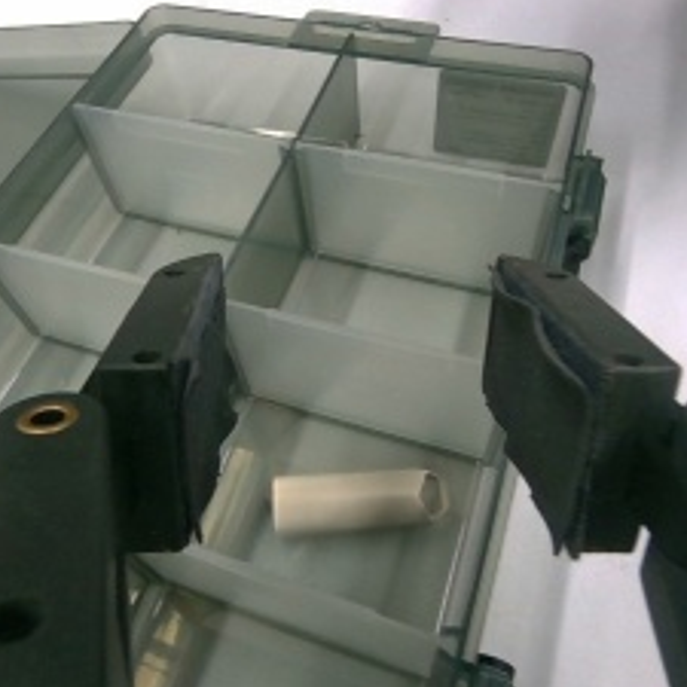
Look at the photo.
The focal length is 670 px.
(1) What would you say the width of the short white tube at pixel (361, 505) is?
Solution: 1.3 centimetres
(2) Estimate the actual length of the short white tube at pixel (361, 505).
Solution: 3.9 centimetres
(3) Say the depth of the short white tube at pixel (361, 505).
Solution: 14.6 centimetres
